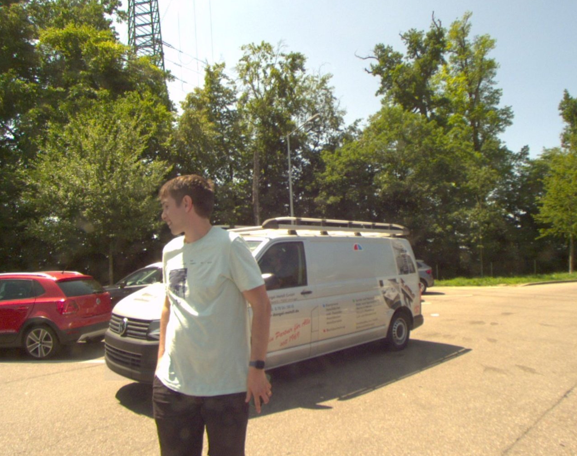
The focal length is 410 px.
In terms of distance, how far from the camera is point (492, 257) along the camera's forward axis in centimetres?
3463

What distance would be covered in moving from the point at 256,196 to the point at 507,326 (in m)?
18.4

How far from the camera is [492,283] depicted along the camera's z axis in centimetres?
2137

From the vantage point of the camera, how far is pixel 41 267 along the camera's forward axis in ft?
69.0

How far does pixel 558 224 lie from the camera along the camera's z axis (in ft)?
90.9

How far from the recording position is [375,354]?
7.12m

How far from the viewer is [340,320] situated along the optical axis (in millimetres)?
5554

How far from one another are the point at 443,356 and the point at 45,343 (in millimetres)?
6620

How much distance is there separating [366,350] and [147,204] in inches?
577

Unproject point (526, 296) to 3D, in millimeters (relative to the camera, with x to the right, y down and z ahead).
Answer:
(9517, 2723, 16107)

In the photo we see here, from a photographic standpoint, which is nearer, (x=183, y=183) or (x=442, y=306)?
(x=442, y=306)

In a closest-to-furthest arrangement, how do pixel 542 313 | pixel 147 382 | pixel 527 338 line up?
pixel 147 382 → pixel 527 338 → pixel 542 313

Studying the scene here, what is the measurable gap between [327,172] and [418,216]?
24.4 ft

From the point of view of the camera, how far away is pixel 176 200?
2265 centimetres

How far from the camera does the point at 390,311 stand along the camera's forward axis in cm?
647

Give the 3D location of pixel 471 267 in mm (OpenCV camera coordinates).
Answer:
(15639, 3370, 34756)

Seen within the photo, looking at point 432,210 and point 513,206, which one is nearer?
point 432,210

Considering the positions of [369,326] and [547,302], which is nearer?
[369,326]

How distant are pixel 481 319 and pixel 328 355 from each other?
7018mm

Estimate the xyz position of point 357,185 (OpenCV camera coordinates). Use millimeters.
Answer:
(5411, -3137, 32148)

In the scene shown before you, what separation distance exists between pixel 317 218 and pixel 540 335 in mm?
19776

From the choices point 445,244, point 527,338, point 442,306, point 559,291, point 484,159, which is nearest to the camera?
point 527,338

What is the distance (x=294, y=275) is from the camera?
546cm
